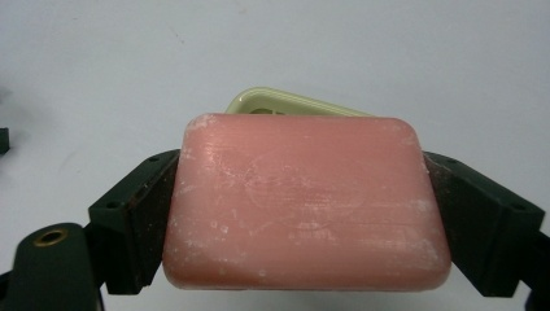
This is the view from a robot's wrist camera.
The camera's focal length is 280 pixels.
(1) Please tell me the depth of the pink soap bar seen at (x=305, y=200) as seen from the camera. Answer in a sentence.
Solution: As far as I can tell, the pink soap bar seen at (x=305, y=200) is 7.5 cm from the camera.
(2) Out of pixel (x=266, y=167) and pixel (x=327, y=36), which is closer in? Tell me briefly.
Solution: Depth-wise, of pixel (x=266, y=167) and pixel (x=327, y=36), the nearer is pixel (x=266, y=167).
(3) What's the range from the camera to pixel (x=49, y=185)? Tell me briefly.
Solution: The photo places pixel (x=49, y=185) at a depth of 22.1 cm.
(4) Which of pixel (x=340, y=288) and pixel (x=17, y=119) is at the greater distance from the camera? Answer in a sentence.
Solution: Depth comparison of pixel (x=340, y=288) and pixel (x=17, y=119): the farther is pixel (x=17, y=119).
